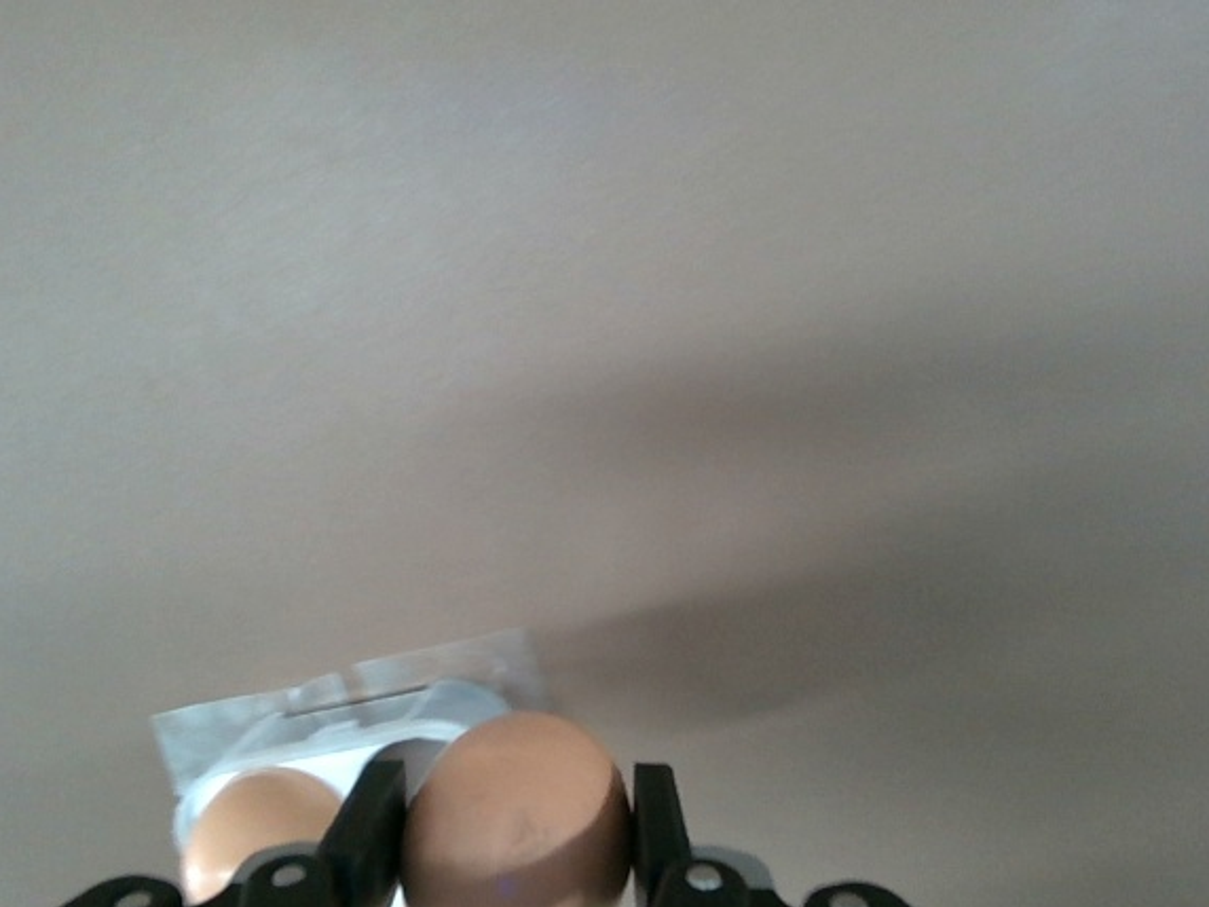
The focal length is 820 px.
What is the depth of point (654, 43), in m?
0.214
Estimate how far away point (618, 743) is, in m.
0.265
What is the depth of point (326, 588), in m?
0.259
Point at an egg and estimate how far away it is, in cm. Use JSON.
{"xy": [267, 808], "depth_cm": 23.7}
